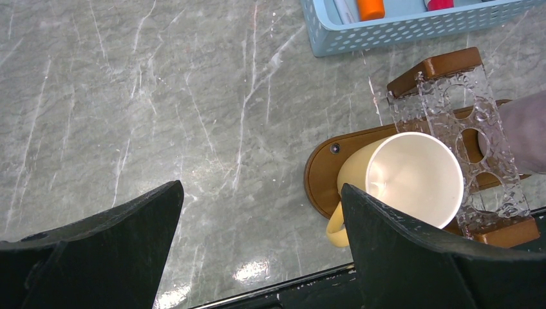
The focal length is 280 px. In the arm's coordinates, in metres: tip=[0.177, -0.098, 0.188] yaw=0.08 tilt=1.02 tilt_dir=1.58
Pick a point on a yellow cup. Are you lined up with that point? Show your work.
Yellow cup: pixel (402, 181)
Spot straight below the gripper: (248, 190)
Error right in the image: about 0.155 m
Error up in the image: about 0.012 m
Image right, in the arm's axes = (cos(yaw), sin(yaw)) = (cos(0.08), sin(0.08)) = (0.997, 0.080)
Image up, in the arm's axes = (-sin(yaw), cos(yaw)) = (-0.080, 0.997)
Move = error right * image right + error up * image up = 0.155 * (0.997, 0.080) + 0.012 * (-0.080, 0.997) = (0.154, 0.024) m
Goal = tip + move = (0.177, -0.098) + (0.154, 0.024) = (0.331, -0.074) m
Length of the move = sqrt(0.154^2 + 0.024^2) = 0.156 m
Lined up (within 0.02 m)? 0.156 >= 0.02, so no
